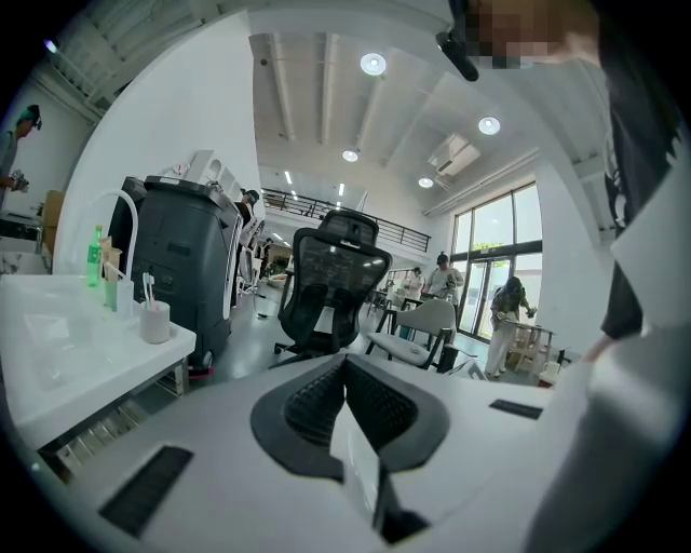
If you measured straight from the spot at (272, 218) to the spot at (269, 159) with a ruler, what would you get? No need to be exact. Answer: Close to 2.7 m.
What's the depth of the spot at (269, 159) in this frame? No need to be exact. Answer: Roughly 5.4 m from the viewpoint.
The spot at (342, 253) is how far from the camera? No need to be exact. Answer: Around 0.8 m.
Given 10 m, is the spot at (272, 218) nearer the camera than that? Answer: yes
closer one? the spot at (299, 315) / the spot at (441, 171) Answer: That's the spot at (299, 315).
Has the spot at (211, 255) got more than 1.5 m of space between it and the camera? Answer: no
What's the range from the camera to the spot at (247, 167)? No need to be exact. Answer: Roughly 2.4 m.
